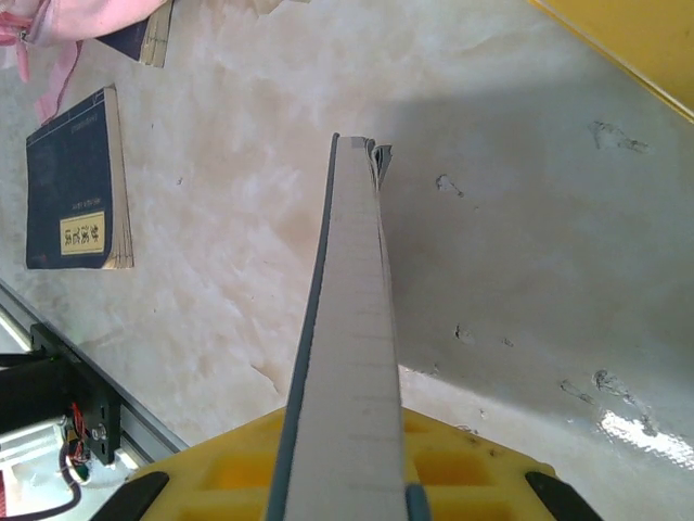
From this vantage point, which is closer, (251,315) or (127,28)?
(251,315)

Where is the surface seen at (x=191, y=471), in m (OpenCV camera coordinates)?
(-0.022, 0.029, 0.060)

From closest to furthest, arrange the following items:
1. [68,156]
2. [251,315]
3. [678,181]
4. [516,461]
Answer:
[516,461] < [678,181] < [251,315] < [68,156]

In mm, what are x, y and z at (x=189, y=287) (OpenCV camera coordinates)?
(-99, 14, 268)

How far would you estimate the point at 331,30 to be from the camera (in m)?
0.178

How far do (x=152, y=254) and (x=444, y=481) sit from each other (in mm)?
277

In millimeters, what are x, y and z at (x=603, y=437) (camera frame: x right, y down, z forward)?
(78, 53, 128)

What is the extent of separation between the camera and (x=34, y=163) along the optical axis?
0.399 meters

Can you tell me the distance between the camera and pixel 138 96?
0.284 m

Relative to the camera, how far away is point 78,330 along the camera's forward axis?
399 millimetres

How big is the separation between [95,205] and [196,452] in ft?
1.033

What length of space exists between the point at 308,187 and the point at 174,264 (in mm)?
130

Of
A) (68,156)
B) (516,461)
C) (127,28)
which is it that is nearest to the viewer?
(516,461)

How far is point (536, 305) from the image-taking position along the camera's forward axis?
13.7 cm

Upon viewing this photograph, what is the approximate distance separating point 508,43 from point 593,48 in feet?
0.084

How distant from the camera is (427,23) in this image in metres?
0.151

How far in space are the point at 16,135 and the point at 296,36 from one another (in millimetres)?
429

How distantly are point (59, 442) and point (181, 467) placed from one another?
0.513 metres

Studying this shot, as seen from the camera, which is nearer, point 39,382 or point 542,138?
point 542,138

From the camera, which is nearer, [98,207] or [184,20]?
[184,20]

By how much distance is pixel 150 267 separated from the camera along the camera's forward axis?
298 mm

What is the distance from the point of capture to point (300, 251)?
0.661 ft

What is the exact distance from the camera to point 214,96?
23.2 cm
